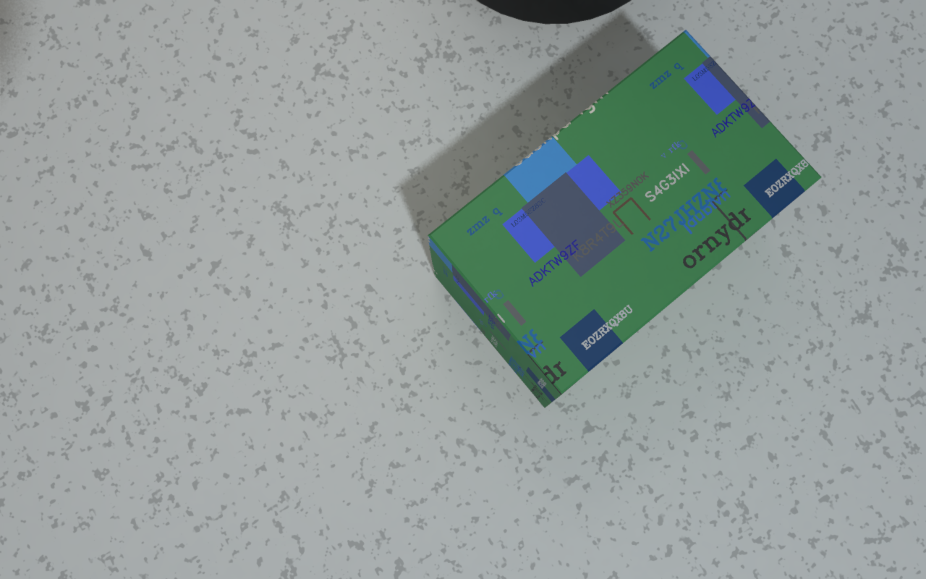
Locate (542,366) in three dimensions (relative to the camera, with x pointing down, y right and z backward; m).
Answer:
(0.026, 0.027, -0.330)

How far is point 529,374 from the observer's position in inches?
14.33

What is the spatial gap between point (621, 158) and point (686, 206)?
0.090ft

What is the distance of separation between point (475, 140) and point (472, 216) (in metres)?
0.089

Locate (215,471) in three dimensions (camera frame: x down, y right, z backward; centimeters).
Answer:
(7.2, -9.9, -39.6)

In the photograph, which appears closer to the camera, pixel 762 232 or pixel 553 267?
pixel 553 267

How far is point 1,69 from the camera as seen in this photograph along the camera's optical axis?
42.7 cm

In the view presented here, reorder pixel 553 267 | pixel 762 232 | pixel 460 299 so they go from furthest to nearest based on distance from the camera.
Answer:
pixel 762 232, pixel 460 299, pixel 553 267

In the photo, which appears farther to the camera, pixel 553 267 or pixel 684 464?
pixel 684 464

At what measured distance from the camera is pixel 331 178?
0.418m

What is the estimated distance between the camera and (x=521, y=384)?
40.2cm

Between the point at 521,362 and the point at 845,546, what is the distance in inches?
5.94

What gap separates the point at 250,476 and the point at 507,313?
135 millimetres

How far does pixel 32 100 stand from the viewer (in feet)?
1.392

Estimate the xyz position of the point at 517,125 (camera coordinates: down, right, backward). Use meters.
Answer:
(-0.069, 0.023, -0.421)

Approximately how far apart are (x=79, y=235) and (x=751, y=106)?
271mm

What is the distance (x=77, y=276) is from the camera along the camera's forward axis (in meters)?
0.411

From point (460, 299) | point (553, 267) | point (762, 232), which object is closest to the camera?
point (553, 267)

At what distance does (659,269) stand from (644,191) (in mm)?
28

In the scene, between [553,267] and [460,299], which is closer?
[553,267]

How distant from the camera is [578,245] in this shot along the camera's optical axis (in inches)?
13.29

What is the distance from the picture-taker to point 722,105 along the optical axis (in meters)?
0.346

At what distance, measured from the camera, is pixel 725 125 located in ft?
1.132
